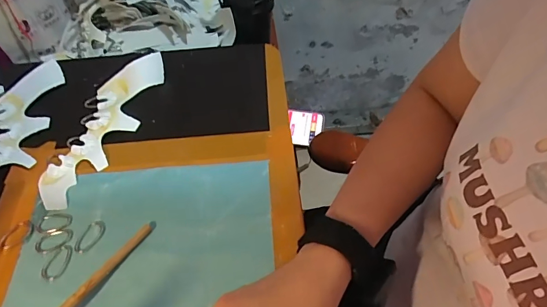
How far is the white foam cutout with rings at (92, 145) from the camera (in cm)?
46.8
